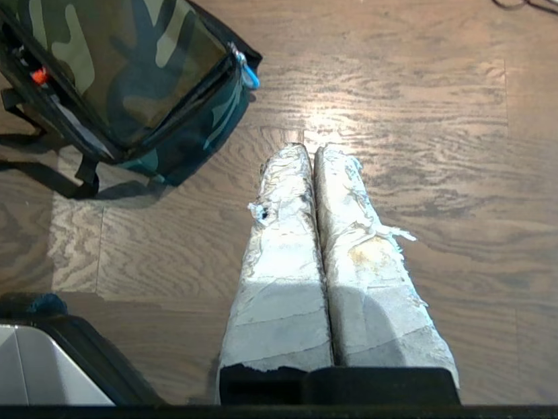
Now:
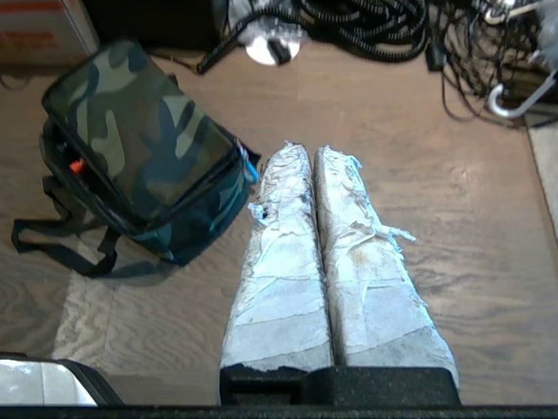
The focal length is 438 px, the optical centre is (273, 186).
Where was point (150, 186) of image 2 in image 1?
[127, 104]
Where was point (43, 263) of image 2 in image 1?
[22, 183]
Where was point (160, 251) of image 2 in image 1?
[147, 175]
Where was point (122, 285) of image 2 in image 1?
[111, 207]
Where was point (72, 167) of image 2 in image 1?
[35, 78]
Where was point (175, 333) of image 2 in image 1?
[171, 258]
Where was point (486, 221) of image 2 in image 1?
[522, 135]
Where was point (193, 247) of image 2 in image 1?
[185, 167]
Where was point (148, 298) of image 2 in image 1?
[140, 222]
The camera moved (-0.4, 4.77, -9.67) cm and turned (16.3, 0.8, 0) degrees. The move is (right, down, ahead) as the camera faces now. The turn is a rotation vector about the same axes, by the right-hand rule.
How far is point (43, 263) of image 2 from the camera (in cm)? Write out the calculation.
Match in image 1: (22, 183)
Lens distortion: small
Corrected for the turn = (22, 183) rotated by (-16.3, -0.8, 0) degrees = (4, 311)
Shift in y = 311 - 263 = 48 px
Pixels from centre = 311 - 186 = 125 px
Depth = (focal length · move down - pixels from centre · move ahead) / shift = (438 · 4.77 - 125 · (-9.67)) / 48 = (2089.26 - (-1208.75)) / 48 = 3298.01 / 48 = 68.7 cm
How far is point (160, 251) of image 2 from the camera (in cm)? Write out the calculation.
Match in image 1: (147, 175)
Lens distortion: small
Corrected for the turn = (147, 175) rotated by (-16.3, -0.8, 0) degrees = (136, 302)
Shift in y = 302 - 251 = 51 px
Pixels from centre = 302 - 186 = 116 px
Depth = (focal length · move down - pixels from centre · move ahead) / shift = (438 · 4.77 - 116 · (-9.67)) / 51 = (2089.26 - (-1121.72)) / 51 = 3210.98 / 51 = 63.0 cm
